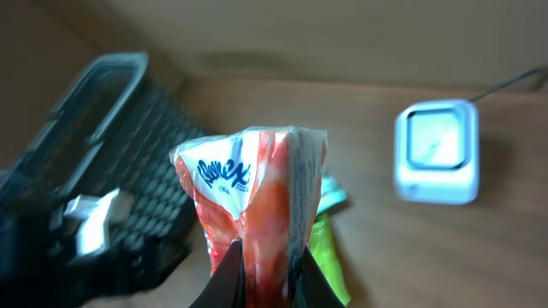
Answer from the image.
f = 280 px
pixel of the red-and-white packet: (257,192)
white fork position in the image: not in view
